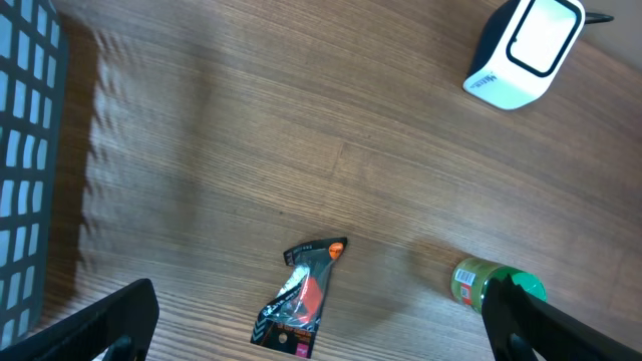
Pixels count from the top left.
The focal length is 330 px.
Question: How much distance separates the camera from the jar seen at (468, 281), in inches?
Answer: 15.3 in

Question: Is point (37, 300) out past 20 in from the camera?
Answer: no

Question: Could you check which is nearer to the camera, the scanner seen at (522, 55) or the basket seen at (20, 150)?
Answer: the basket

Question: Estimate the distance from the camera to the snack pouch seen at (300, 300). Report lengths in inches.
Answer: 13.9 in

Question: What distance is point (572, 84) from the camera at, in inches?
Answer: 19.2 in

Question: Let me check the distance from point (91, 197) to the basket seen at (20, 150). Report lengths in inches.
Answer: 3.8 in

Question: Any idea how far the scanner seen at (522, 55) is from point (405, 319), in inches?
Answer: 13.8 in

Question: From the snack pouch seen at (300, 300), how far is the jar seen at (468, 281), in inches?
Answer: 8.0 in

